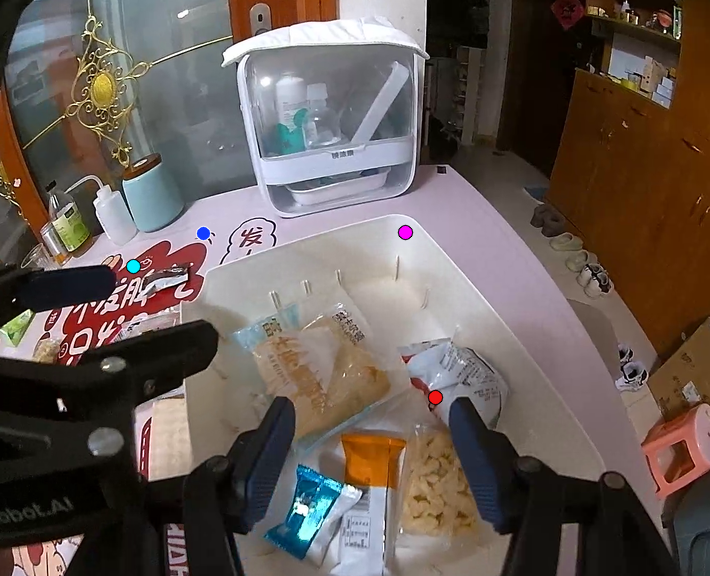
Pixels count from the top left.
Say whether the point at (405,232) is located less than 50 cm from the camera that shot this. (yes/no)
Yes
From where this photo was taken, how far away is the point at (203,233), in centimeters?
49.3 cm
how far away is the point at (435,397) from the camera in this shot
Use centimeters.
22.9 cm
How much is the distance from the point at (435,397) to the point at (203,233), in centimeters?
45.8 cm
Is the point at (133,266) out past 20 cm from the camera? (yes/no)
Yes
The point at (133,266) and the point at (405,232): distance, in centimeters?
46.3 cm
